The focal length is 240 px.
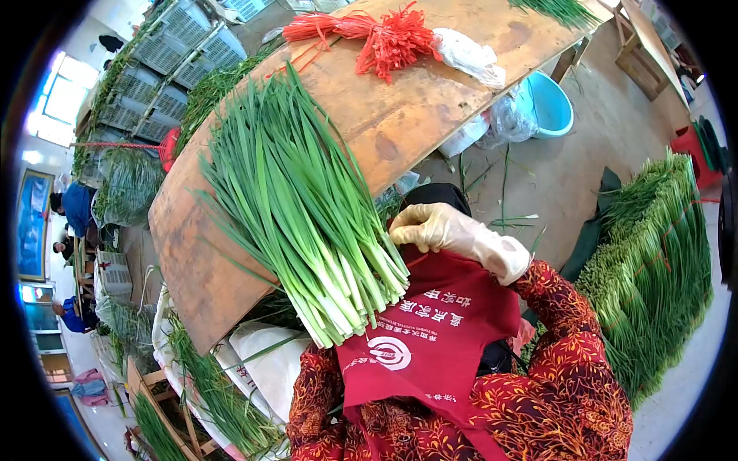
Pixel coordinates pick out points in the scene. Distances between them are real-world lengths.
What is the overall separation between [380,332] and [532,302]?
222 millimetres

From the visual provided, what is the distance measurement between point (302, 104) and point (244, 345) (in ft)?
1.600

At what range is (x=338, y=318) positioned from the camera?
19.7cm

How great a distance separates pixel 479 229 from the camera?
26.0 centimetres

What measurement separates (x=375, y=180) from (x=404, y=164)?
0.150ft

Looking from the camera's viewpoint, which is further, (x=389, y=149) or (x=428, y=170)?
(x=428, y=170)

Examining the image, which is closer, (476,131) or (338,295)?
(338,295)

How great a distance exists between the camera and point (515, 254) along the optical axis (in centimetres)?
24.3

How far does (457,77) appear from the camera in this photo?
0.314m

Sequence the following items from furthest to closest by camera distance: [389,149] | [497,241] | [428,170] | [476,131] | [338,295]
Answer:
[428,170], [476,131], [389,149], [497,241], [338,295]

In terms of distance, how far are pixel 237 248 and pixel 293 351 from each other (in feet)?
0.729

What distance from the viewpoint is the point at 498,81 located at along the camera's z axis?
0.947 ft

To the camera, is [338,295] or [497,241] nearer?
[338,295]

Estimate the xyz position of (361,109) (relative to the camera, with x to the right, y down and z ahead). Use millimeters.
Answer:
(-25, -189, 338)

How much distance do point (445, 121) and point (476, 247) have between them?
0.624 feet

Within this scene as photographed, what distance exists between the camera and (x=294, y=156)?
11.19 inches

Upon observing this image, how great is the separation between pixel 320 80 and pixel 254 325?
20.64 inches

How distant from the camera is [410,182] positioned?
0.729 meters

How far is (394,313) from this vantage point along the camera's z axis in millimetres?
341

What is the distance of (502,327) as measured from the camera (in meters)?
0.335

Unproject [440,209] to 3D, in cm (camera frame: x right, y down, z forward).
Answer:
(7.7, -2.4, 27.8)

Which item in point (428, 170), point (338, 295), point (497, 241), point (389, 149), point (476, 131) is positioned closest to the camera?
point (338, 295)

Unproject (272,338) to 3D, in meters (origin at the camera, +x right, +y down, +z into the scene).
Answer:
(-0.217, 0.225, 0.415)
